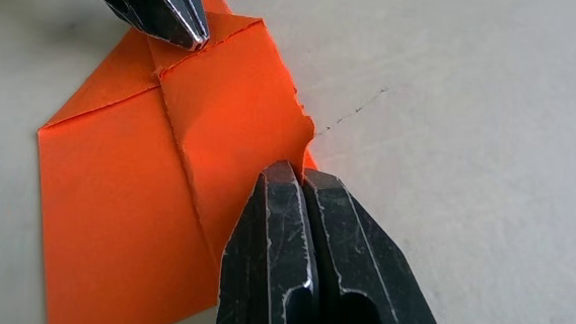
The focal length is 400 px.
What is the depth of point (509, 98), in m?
0.120
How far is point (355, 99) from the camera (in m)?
0.124
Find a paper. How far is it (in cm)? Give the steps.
Pixel: (154, 152)
Opposite edges: (46, 308), (275, 48)
Size in pixels = √((275 − 46)² + (308 − 48)²) = 346 px
Actual size ≈ 10.2 cm
Distance = focal length × actual size / size in pixels = 400 × 10.2 / 346 = 11.8 cm
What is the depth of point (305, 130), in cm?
12.3
